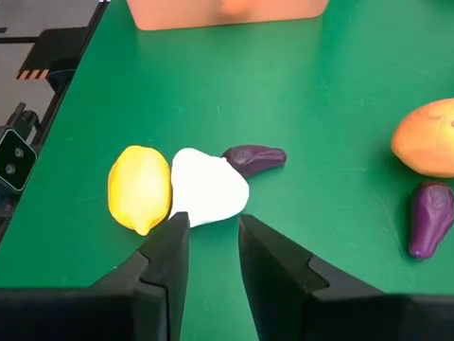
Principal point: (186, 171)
- Estimate the offset from the camera to the lemon in millimetres, expressed along x forward, y left, z up.
= (211, 33, -11)
- What are the camera-frame x, y, z coordinates of the garlic bulb, in millimetres? The axes are x forward, y left, z up.
= (209, -15, -10)
